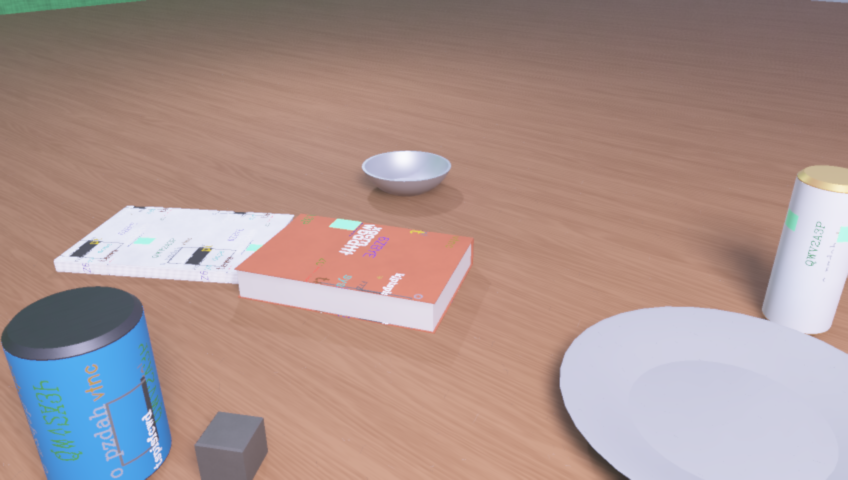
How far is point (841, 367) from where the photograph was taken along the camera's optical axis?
0.488 meters

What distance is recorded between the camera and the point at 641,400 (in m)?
0.477

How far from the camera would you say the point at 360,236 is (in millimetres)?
659

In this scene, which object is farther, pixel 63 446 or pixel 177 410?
pixel 177 410

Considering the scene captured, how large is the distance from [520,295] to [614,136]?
0.530 m

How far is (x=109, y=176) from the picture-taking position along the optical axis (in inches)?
35.19

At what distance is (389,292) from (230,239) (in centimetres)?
22.2

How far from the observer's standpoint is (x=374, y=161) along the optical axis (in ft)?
2.840

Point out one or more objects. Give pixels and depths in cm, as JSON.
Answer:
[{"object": "book", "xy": [172, 243], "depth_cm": 68.6}, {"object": "can", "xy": [811, 253], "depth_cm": 52.4}]

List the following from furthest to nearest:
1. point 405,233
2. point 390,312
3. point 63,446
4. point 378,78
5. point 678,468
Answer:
point 378,78, point 405,233, point 390,312, point 678,468, point 63,446

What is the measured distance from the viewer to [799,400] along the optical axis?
0.476 metres

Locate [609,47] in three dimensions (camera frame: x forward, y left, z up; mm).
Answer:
(1745, -486, 504)

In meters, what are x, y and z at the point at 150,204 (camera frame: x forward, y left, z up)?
(0.808, 0.331, 0.043)

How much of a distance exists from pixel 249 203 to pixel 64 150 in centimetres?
38.1

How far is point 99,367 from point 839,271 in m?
0.532

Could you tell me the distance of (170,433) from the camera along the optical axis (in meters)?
0.438

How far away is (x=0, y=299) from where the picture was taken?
61.0 centimetres

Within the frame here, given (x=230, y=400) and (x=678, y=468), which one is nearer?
(x=678, y=468)
